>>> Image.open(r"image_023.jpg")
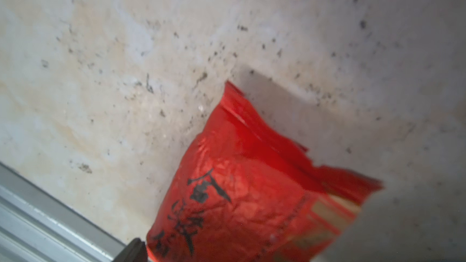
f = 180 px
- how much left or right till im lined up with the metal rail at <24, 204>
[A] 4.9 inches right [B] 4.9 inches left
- B
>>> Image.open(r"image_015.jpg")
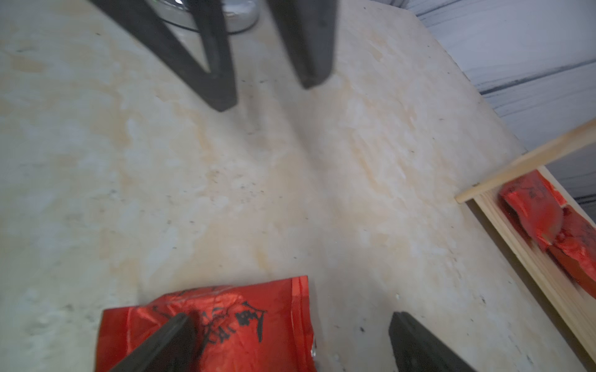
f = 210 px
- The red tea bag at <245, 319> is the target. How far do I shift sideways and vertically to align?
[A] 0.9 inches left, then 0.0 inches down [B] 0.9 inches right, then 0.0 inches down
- A
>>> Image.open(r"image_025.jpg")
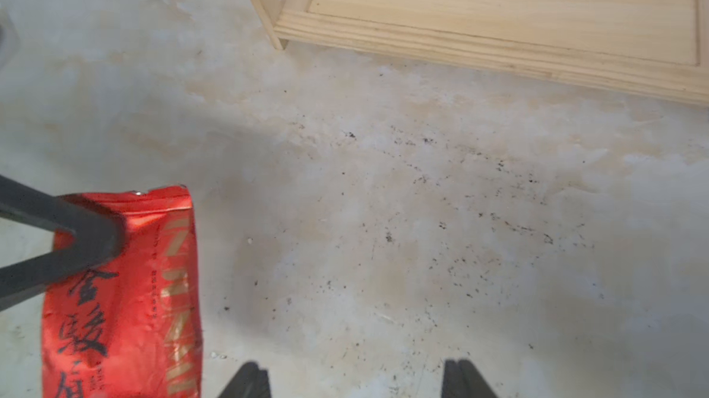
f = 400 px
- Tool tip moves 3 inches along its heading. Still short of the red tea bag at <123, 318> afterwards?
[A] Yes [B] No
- B
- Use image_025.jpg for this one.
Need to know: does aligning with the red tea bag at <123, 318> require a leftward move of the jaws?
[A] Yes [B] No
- A
